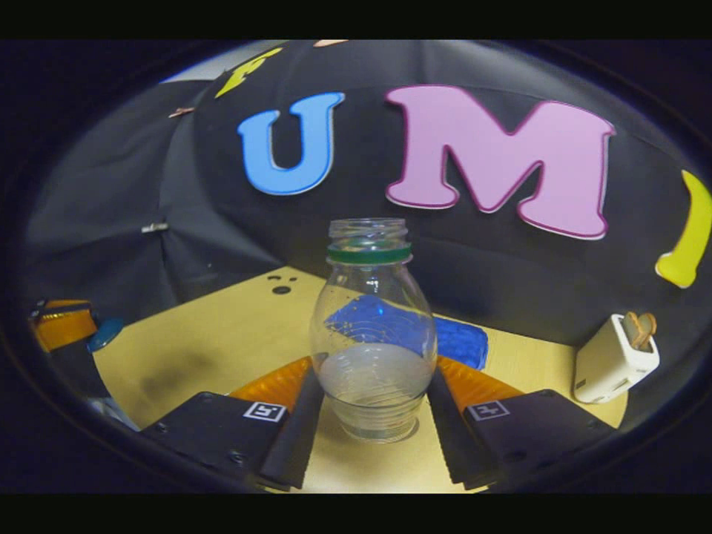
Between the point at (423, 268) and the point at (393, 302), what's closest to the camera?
point at (393, 302)
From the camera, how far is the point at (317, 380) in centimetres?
11
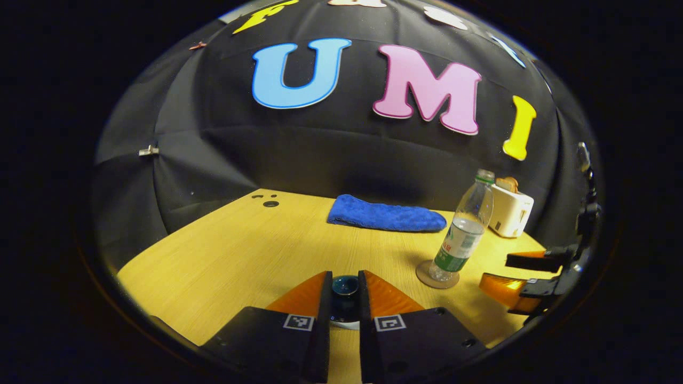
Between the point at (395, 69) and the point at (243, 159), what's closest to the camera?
point at (395, 69)
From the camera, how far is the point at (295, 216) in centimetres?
51
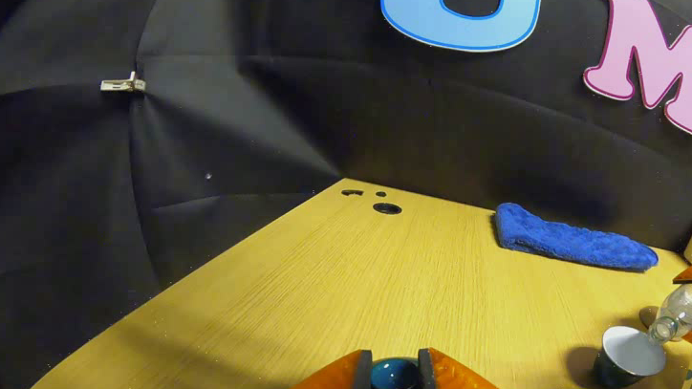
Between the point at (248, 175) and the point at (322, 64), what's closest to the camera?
point at (322, 64)
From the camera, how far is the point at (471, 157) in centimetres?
61
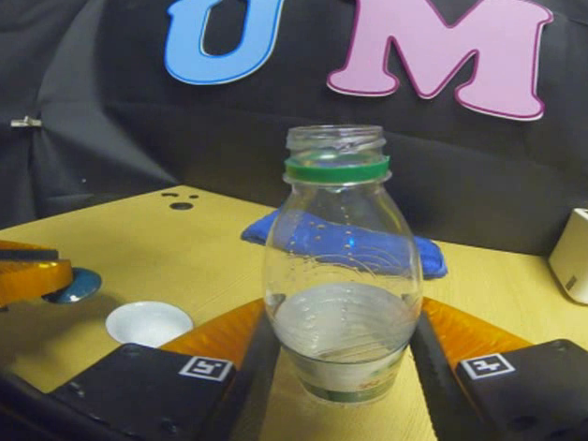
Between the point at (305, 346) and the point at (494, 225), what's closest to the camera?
point at (305, 346)
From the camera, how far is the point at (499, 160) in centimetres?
38
